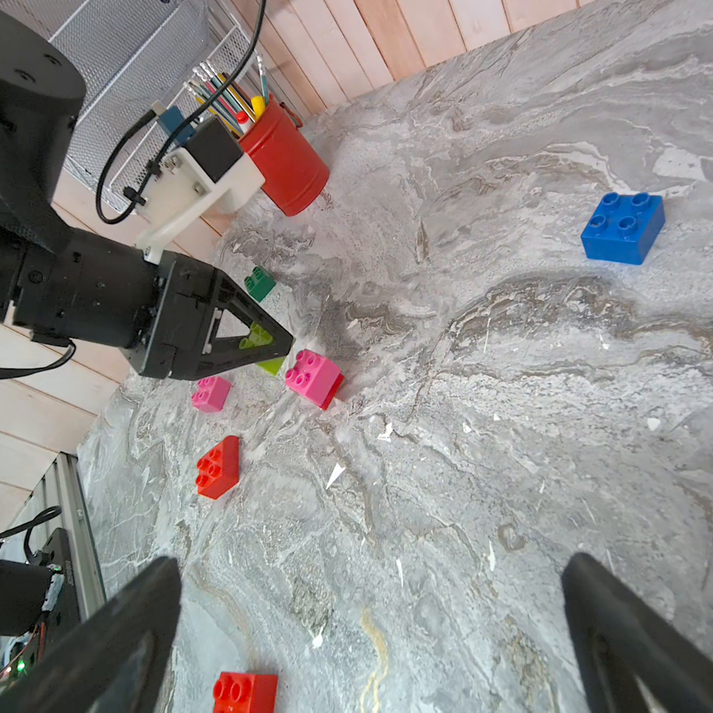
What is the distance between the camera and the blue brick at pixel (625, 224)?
23.0 cm
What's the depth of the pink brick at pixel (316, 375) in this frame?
32.4 cm
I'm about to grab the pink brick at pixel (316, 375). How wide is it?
4.0 cm
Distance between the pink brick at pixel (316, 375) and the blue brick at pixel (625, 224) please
23.1 cm
